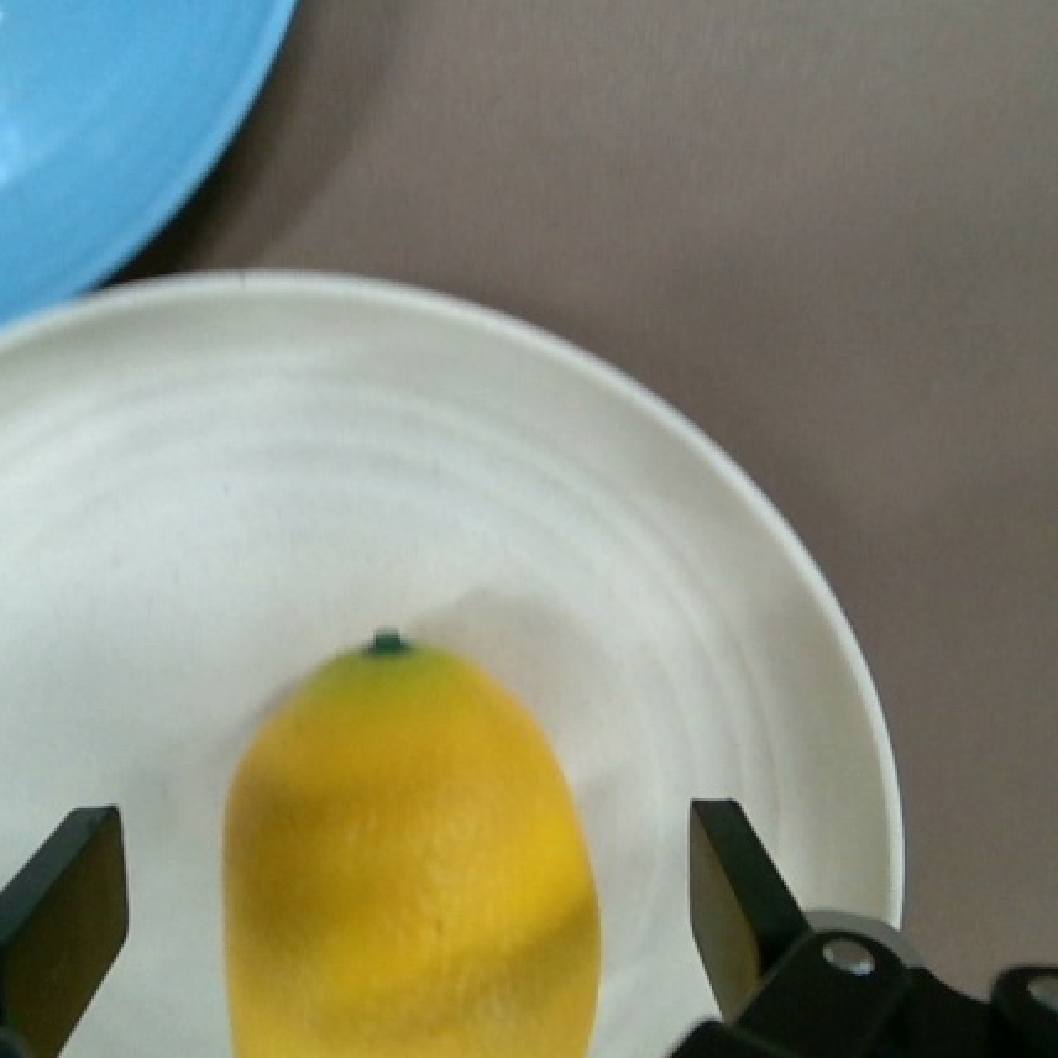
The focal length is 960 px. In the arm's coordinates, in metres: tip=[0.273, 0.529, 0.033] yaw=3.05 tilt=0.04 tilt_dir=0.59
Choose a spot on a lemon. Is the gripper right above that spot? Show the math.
Lemon: at (406, 863)
Where the gripper would land: (408, 819)
Error right in the image ~ 0.003 m
Error up in the image ~ 0.005 m (as if seen from straight overhead; perspective puts the point's pixel below the landing spot)
Image right, in the arm's axes = (cos(yaw), sin(yaw)) = (cos(3.05), sin(3.05)) = (-0.996, 0.091)
Image up, in the arm's axes = (-sin(yaw), cos(yaw)) = (-0.091, -0.996)
Move = error right * image right + error up * image up = 0.003 * (-0.996, 0.091) + 0.005 * (-0.091, -0.996) = (-0.003, -0.005) m
Target = tip + move = (0.273, 0.529) + (-0.003, -0.005) = (0.270, 0.524) m
Distance to move = sqrt((-0.003)**2 + (-0.005)**2) = 0.006 m
Lined up (within 0.02 m)? 0.006 < 0.02, so yes
